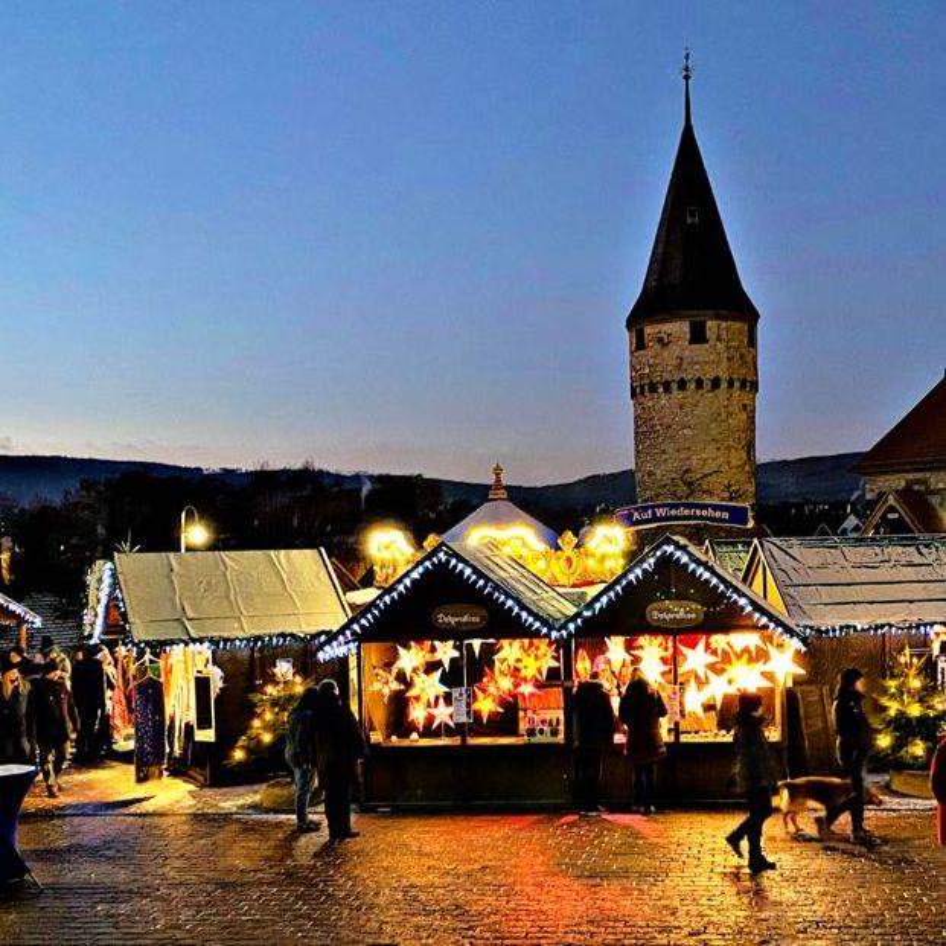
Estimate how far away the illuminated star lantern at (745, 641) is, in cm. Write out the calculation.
Edge pixels: (726, 641), (761, 641)
Actual size ≈ 37.7 cm
Apparent size = 761 − 726 = 35 px
Focal length ≈ 1390 px
Depth = focal length × actual size / apparent size = 1390 × 37.7 / 35 = 1497.2 cm
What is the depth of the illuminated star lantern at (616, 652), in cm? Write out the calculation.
Edge pixels: (616, 636), (616, 672)
Actual size ≈ 39.6 cm
Apparent size = 672 − 636 = 36 px
Depth = focal length × actual size / apparent size = 1390 × 39.6 / 36 = 1529.0 cm
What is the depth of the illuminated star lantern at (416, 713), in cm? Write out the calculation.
Edge pixels: (418, 698), (418, 733)
Actual size ≈ 39.2 cm
Apparent size = 733 − 698 = 35 px
Depth = focal length × actual size / apparent size = 1390 × 39.2 / 35 = 1556.8 cm
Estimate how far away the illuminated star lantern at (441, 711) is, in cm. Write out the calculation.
Edge pixels: (441, 695), (441, 732)
Actual size ≈ 40.5 cm
Apparent size = 732 − 695 = 37 px
Depth = focal length × actual size / apparent size = 1390 × 40.5 / 37 = 1521.5 cm
